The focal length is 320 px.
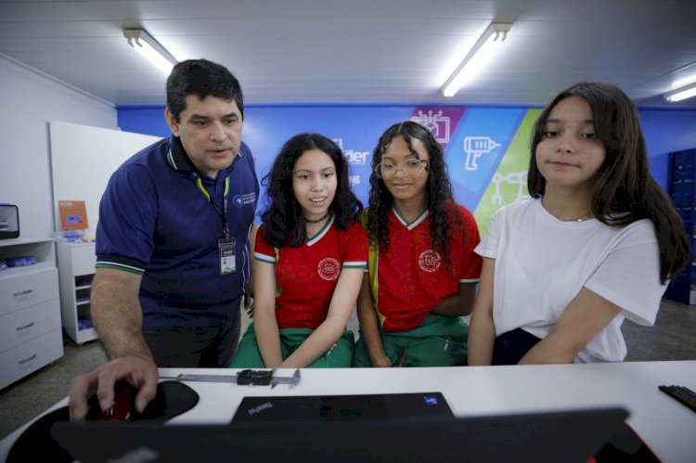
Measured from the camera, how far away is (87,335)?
300 cm

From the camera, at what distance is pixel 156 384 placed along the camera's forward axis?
25.6 inches

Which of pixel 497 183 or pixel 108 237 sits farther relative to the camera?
pixel 497 183

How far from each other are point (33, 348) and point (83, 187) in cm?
172

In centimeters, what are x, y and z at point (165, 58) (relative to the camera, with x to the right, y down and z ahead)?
(-172, -163, 304)

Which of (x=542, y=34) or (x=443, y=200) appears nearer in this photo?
(x=443, y=200)

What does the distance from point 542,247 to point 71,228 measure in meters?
4.22

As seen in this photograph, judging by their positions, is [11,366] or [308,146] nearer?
[308,146]

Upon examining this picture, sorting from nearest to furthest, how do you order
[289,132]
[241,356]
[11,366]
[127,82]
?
[241,356] → [11,366] → [127,82] → [289,132]

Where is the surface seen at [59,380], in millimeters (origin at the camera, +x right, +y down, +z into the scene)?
(-2128, 1103, 2385)

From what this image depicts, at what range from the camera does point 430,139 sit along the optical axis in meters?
1.40

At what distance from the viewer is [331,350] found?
122 cm

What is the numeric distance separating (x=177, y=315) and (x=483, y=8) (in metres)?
2.85

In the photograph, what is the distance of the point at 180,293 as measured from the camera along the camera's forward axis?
1379 millimetres

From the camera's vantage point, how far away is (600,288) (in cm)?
86

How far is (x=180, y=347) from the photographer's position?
1416mm

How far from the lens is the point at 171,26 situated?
8.48 feet

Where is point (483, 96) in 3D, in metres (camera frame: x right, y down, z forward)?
(1.78, -1.76, 4.23)

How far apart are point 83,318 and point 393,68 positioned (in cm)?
395

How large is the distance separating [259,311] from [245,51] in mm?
2711

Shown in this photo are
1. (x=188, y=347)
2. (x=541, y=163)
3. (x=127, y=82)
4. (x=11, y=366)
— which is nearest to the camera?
(x=541, y=163)

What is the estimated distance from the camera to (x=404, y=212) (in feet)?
4.69

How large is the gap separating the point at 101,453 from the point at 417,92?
14.4ft
